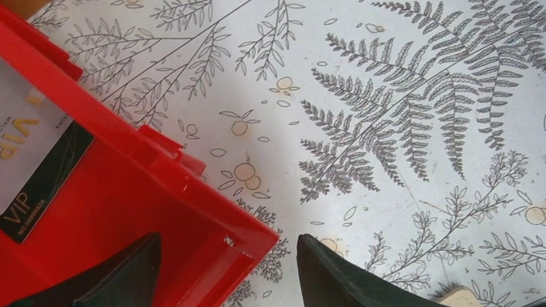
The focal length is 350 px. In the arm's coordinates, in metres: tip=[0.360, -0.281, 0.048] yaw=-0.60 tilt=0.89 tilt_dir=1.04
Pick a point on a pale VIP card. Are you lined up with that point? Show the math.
Pale VIP card: pixel (3, 130)
Where the gripper would land if lowered straight down: (229, 239)
Gap right in the picture ≈ -0.112 m
Gap up in the picture ≈ 0.052 m
Picture right, in the arm's axes = (cos(yaw), sin(yaw)) = (cos(-0.60), sin(-0.60)) = (0.825, -0.565)
Picture up, in the arm's axes = (-sin(yaw), cos(yaw)) = (0.565, 0.825)
Move = gap right × picture right + gap up × picture up = -0.112 × (0.825, -0.565) + 0.052 × (0.565, 0.825) = (-0.063, 0.106) m
Target = tip + move = (0.360, -0.281) + (-0.063, 0.106) = (0.297, -0.175) m
Distance to move = √((-0.063)² + 0.106²) = 0.123 m
Lined up (within 0.02 m)? 0.123 ≥ 0.02, so no
